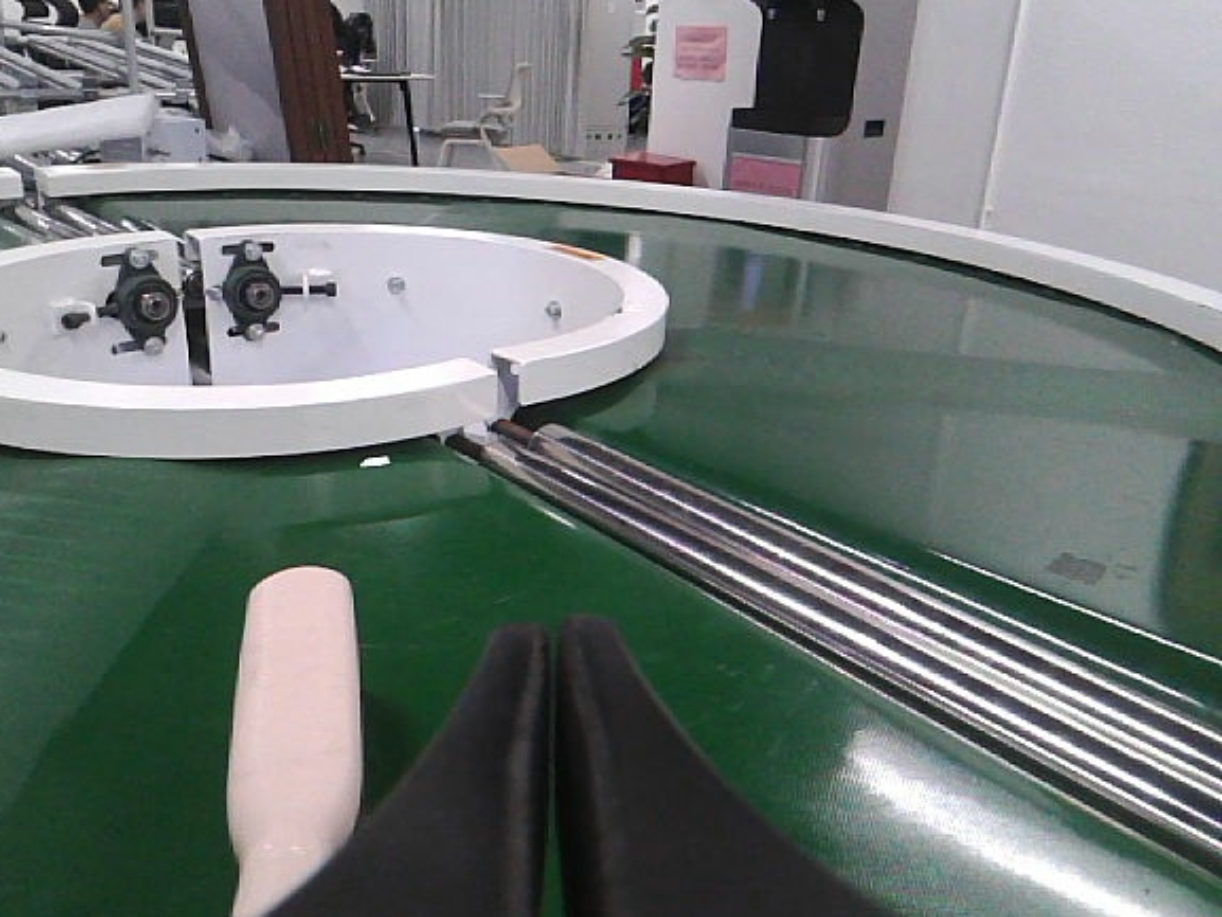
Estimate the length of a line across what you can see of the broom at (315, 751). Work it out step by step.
Real size ≈ 3.8 cm
Edges: (229, 751), (363, 751)
Size in pixels = 363 - 229 = 134 px
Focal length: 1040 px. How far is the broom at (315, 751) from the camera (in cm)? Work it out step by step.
Depth = focal length * real size / size in pixels = 1040 * 3.8 / 134 = 29.5 cm
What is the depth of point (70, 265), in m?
0.986
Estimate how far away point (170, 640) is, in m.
0.451
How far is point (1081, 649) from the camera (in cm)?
47.4
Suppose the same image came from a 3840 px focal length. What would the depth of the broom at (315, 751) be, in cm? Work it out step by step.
Depth = focal length * real size / size in pixels = 3840 * 3.8 / 134 = 108.9 cm
